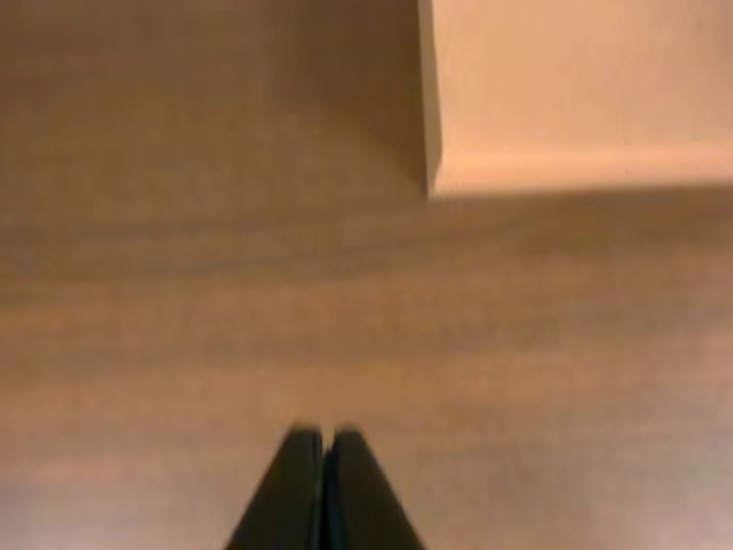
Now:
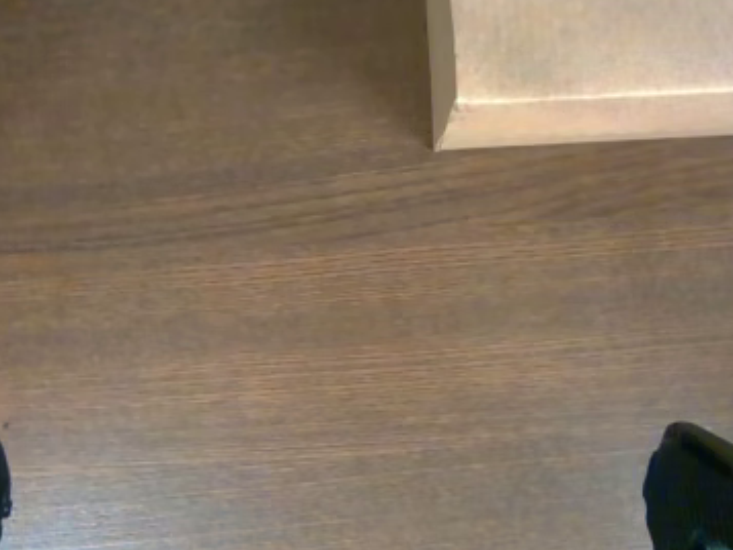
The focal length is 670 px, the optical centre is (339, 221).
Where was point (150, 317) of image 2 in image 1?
[190, 336]
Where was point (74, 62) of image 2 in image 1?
[130, 123]
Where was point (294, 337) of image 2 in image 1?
[311, 353]
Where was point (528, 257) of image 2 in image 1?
[507, 287]
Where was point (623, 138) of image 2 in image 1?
[583, 188]
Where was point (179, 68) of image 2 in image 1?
[217, 129]
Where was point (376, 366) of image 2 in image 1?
[380, 378]
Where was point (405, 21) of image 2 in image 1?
[404, 91]
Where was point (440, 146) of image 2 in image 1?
[432, 196]
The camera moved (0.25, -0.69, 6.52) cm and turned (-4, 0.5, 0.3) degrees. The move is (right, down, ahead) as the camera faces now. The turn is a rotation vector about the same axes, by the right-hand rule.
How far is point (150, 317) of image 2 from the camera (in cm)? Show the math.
Same point in image 1: (190, 336)
Lens distortion: small
Without the rotation = (190, 336) rotated by (4, -0.5, -0.3) degrees = (186, 289)
Shift in x = 186 - 150 = 36 px
Pixels from centre = 186 - 339 = -153 px
Depth = (focal length × move right - pixels from centre × move ahead) / shift = (670 × 0.25 - (-153) × 6.52) / 36 = (167.5 - (-997.56)) / 36 = 1165.06 / 36 = 32.4 cm
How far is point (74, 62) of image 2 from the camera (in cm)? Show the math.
Same point in image 1: (130, 123)
Lens distortion: small
Without the rotation = (130, 123) rotated by (4, -0.5, -0.3) degrees = (120, 75)
Shift in x = 120 - 74 = 46 px
Pixels from centre = 120 - 339 = -219 px
Depth = (focal length × move right - pixels from centre × move ahead) / shift = (670 × 0.25 - (-219) × 6.52) / 46 = (167.5 - (-1427.88)) / 46 = 1595.38 / 46 = 34.7 cm
